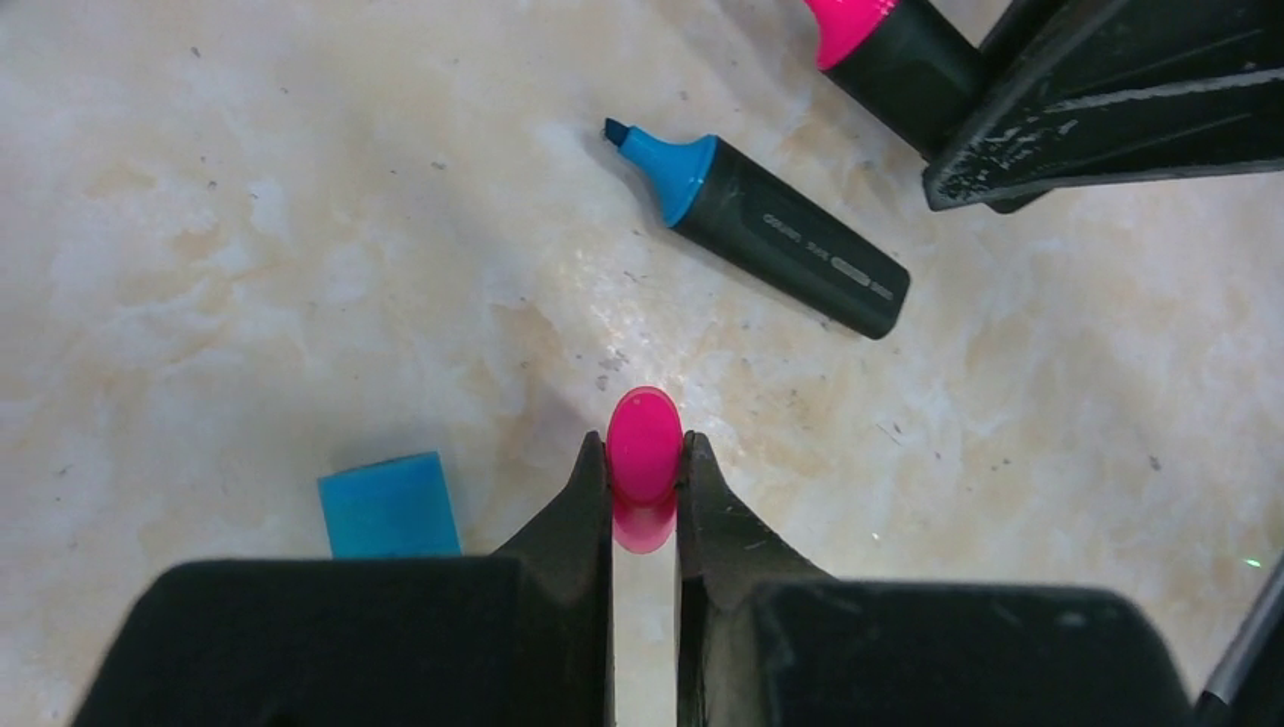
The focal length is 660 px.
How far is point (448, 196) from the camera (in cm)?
15.9
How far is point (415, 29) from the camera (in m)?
0.156
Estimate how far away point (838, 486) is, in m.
0.197
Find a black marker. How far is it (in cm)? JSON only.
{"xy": [733, 208], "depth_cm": 16.7}
